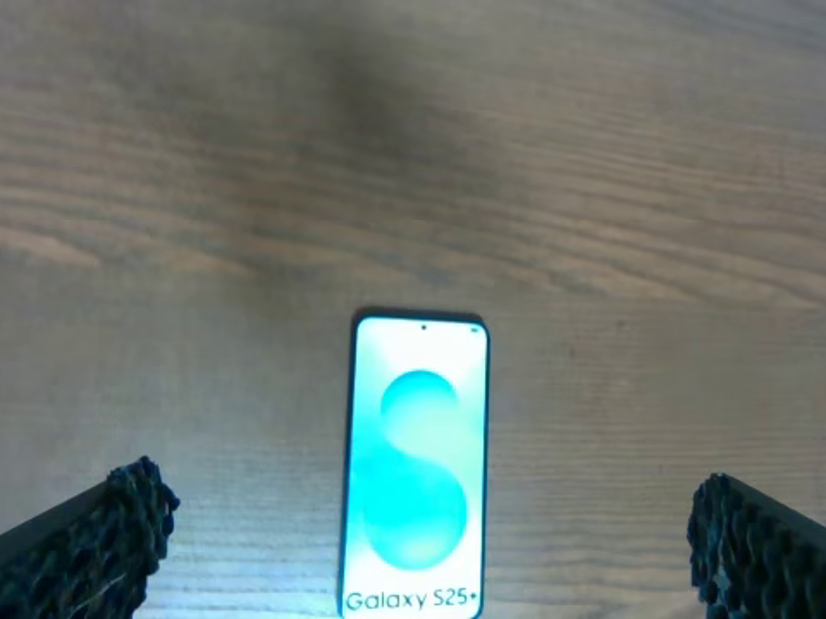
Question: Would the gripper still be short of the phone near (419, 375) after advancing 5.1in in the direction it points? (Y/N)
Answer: Y.

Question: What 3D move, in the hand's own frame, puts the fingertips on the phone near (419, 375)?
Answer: Left 0.2in, down 3.5in, forward 7.1in.

